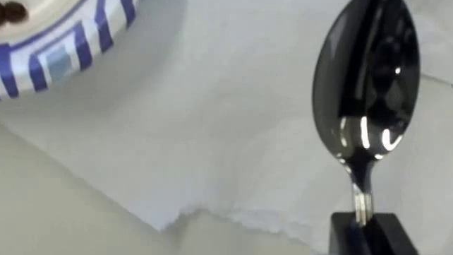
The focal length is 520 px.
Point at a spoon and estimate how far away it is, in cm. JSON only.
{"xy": [369, 61], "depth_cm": 16.0}
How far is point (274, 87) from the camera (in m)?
0.28
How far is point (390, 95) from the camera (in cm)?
16.4
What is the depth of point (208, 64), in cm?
26.7
